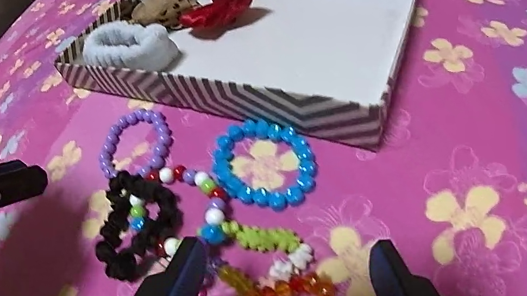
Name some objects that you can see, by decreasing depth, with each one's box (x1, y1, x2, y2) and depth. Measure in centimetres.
- light blue scrunchie: [83, 21, 179, 72], 25.9 cm
- multicolored bead bracelet: [99, 109, 173, 179], 20.7 cm
- blue bead bracelet: [212, 119, 318, 211], 19.8 cm
- black scrunchie: [96, 171, 183, 282], 15.9 cm
- multicolored bead bracelet: [149, 165, 229, 245], 15.7 cm

